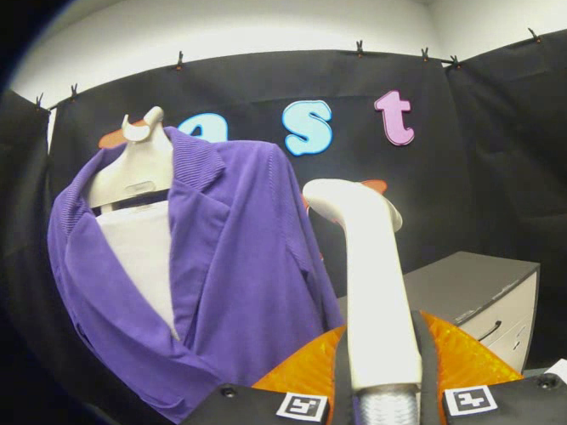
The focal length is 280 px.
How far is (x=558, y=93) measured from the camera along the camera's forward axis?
69.5cm

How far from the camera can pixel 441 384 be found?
66 mm

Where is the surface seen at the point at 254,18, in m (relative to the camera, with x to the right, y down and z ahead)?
(-0.301, -1.196, 1.194)

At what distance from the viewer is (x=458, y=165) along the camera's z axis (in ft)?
4.109

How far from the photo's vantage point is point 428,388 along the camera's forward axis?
6.5 centimetres

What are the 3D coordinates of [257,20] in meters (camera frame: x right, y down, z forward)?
(-0.275, -1.172, 1.196)

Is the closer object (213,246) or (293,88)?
(213,246)

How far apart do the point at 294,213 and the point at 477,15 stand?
209.7 centimetres

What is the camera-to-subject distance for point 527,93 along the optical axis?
853mm

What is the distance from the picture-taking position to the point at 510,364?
1.641 feet

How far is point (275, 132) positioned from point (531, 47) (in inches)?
54.95

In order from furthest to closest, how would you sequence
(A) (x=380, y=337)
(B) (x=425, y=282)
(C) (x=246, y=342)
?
1. (B) (x=425, y=282)
2. (C) (x=246, y=342)
3. (A) (x=380, y=337)

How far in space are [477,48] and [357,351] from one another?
2.047m

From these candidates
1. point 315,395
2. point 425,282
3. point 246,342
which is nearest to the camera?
point 315,395

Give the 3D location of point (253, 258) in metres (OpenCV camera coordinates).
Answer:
(-0.044, 0.071, 0.382)

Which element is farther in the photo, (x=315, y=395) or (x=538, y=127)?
(x=538, y=127)

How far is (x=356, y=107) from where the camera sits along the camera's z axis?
3.827 ft

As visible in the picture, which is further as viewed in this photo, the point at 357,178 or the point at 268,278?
the point at 357,178

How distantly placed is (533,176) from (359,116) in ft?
3.046

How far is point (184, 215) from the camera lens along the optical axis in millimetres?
355

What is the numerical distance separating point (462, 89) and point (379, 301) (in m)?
1.712

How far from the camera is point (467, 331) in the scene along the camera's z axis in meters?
0.439

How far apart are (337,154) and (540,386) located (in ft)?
3.815
